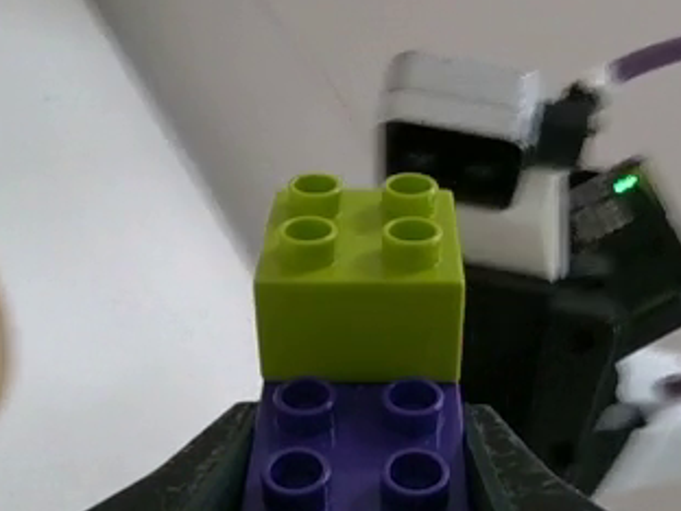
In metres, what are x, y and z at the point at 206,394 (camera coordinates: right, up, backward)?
(-0.102, -0.106, -0.652)

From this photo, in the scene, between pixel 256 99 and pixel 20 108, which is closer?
pixel 20 108

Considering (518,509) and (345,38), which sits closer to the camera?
(518,509)

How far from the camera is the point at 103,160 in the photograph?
71.3 cm

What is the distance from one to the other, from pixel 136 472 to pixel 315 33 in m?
0.503

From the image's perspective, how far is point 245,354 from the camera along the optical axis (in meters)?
0.742

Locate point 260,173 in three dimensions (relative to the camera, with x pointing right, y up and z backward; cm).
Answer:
(-8.2, 8.4, -91.0)

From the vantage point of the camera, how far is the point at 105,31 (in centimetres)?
85.0

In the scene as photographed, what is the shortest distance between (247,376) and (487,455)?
0.627m

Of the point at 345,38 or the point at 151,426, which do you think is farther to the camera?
the point at 345,38

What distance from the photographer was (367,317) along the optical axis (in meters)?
0.131

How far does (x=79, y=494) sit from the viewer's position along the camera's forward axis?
0.479 metres

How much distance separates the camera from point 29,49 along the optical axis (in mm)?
704

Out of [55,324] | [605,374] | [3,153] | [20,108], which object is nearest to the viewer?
[605,374]

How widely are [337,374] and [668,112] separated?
2.442ft

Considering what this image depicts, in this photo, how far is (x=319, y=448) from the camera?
123mm

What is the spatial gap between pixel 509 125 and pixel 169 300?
49.4 cm

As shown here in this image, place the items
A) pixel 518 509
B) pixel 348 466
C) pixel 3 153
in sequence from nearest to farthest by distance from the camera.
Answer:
1. pixel 518 509
2. pixel 348 466
3. pixel 3 153

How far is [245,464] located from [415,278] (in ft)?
0.121

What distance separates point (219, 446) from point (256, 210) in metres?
0.806

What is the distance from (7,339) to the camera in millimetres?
357

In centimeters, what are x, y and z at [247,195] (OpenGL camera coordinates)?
(-9.6, 6.1, -91.7)

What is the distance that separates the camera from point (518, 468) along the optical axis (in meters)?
0.106
